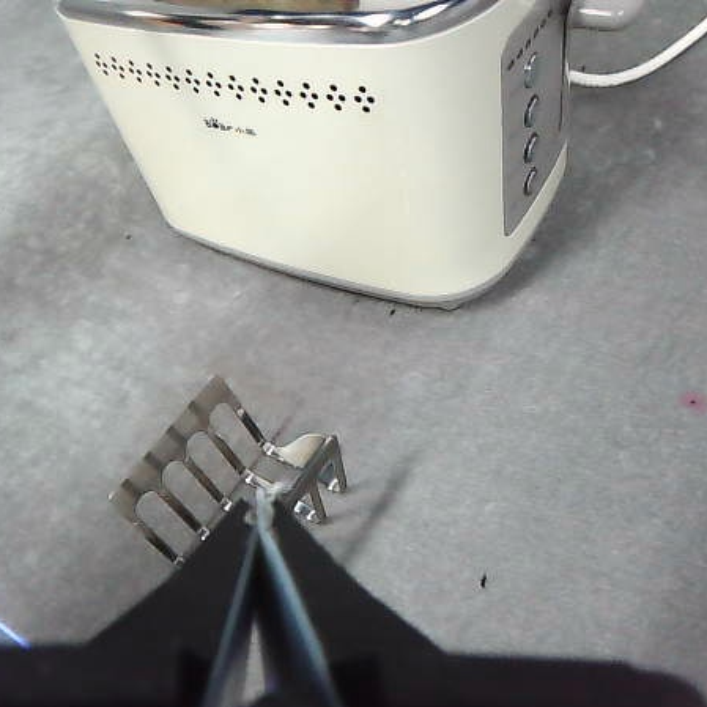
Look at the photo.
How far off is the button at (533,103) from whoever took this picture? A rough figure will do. 323 mm
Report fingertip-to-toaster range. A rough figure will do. 226 mm
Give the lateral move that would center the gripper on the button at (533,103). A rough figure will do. Right 119 mm
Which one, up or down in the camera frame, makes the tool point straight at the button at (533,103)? Up
